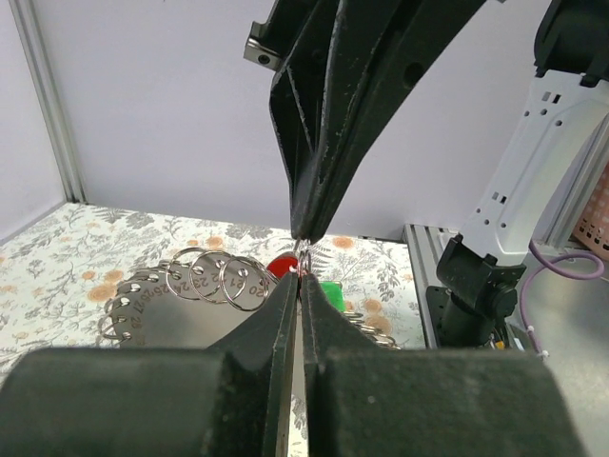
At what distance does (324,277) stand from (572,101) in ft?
1.320

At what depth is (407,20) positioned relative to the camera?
13.1 cm

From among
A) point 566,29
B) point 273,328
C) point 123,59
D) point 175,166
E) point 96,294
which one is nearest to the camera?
point 273,328

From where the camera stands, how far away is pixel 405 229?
2.535 ft

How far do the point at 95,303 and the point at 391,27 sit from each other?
543 millimetres

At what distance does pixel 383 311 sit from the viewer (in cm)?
54.9

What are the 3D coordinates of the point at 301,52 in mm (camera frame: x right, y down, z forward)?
(-2, -81, 164)

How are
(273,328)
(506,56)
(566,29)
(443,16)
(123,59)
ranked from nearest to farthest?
1. (273,328)
2. (443,16)
3. (566,29)
4. (506,56)
5. (123,59)

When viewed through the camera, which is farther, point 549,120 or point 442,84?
point 442,84

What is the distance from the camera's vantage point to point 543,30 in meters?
0.345

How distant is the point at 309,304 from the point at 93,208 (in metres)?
0.796

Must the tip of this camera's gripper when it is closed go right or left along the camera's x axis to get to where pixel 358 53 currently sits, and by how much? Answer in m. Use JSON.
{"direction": "right", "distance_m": 0.023}

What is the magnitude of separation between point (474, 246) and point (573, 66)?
0.193m

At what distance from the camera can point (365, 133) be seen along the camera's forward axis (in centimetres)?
14.8

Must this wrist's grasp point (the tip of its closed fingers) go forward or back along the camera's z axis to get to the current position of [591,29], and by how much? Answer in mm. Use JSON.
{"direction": "forward", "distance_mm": 164}

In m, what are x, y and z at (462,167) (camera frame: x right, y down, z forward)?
(0.303, -0.129, 0.716)

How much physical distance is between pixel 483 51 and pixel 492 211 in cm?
36.7

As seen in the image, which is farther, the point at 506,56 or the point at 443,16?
the point at 506,56

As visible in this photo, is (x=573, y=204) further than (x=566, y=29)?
Yes

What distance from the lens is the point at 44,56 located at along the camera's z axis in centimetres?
69.1

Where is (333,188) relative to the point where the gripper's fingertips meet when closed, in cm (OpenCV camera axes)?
(1.5, -3.7, 0.4)

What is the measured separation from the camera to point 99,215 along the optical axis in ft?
2.424

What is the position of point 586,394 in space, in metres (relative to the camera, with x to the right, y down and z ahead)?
(0.338, 0.195, 0.441)

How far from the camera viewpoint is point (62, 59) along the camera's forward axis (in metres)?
0.699

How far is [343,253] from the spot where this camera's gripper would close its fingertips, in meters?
0.532

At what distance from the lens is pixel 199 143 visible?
2.469 feet

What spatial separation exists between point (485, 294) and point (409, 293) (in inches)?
7.10
